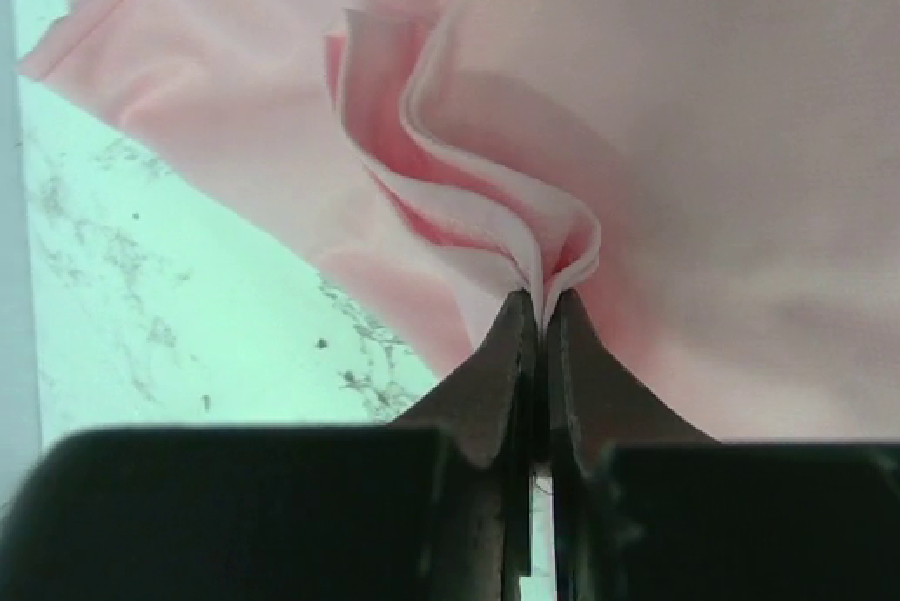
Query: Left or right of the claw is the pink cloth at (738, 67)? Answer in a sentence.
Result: The lateral correction needed for the pink cloth at (738, 67) is to the right.
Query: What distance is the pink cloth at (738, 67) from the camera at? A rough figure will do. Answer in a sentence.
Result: Looking through the camera, the pink cloth at (738, 67) is about 135 mm away.
